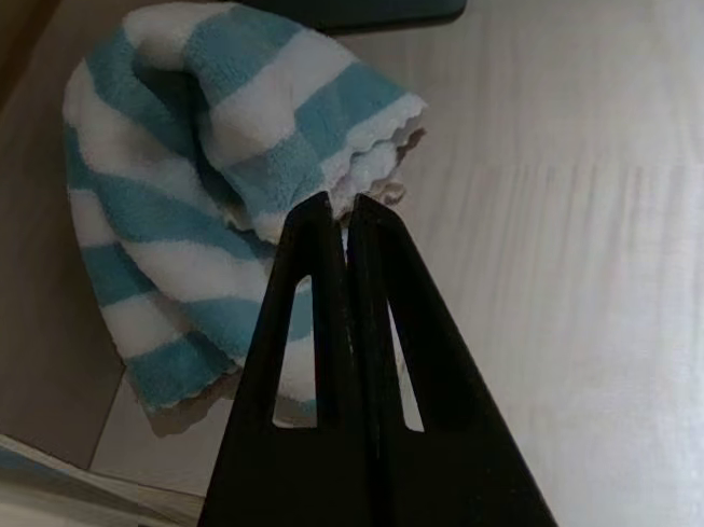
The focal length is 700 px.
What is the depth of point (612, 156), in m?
0.364
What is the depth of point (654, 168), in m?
0.353
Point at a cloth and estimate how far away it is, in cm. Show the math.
Position in the image: (211, 162)
Endpoints: (93, 287), (328, 36)
Span in pixels = √((328 − 93)² + (287 − 36)²) = 344 px
True span ≈ 17.6 cm
Distance from the camera = focal length × true span ÷ span in pixels = 700 × 17.6 ÷ 344 = 35.8 cm
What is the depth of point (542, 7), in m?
0.438
